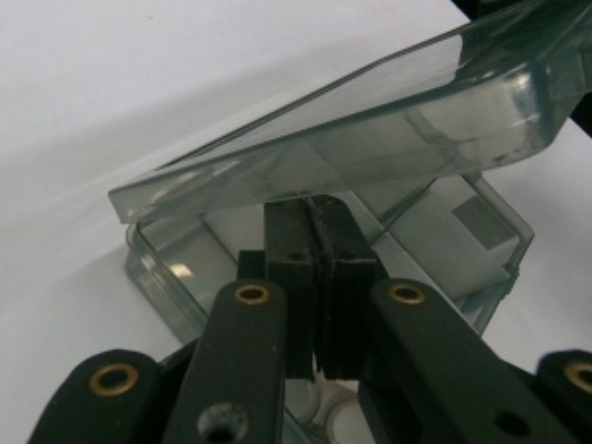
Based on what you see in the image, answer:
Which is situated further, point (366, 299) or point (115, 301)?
point (115, 301)

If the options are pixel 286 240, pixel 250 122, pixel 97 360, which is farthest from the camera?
pixel 250 122

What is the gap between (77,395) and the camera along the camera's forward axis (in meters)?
0.05

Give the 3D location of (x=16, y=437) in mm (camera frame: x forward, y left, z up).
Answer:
(137, 95, -74)

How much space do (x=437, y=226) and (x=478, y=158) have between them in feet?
0.57

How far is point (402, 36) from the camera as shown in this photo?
0.40 metres

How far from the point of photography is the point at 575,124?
1.553 ft

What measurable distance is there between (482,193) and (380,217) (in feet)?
0.30

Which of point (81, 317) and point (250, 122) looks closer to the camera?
point (81, 317)

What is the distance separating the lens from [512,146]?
0.07 metres

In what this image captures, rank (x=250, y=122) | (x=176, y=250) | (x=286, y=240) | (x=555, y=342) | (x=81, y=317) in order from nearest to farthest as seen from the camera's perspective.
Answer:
1. (x=286, y=240)
2. (x=81, y=317)
3. (x=176, y=250)
4. (x=250, y=122)
5. (x=555, y=342)

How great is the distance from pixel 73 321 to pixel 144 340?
2.9 cm

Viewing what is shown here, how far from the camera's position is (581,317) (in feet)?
1.05

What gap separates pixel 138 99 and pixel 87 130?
0.121 ft

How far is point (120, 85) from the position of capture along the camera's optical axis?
0.742 feet

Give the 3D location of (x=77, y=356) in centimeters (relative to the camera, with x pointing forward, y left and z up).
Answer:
(15.7, 8.4, -5.2)

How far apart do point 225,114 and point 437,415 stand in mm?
225

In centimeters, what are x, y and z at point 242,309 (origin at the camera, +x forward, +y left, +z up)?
(7.0, 0.9, -1.4)

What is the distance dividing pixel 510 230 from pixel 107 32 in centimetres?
26.7

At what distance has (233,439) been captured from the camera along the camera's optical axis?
0.160ft

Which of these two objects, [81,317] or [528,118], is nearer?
[528,118]

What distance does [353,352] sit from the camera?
0.09 metres

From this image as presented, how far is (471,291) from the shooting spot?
244mm
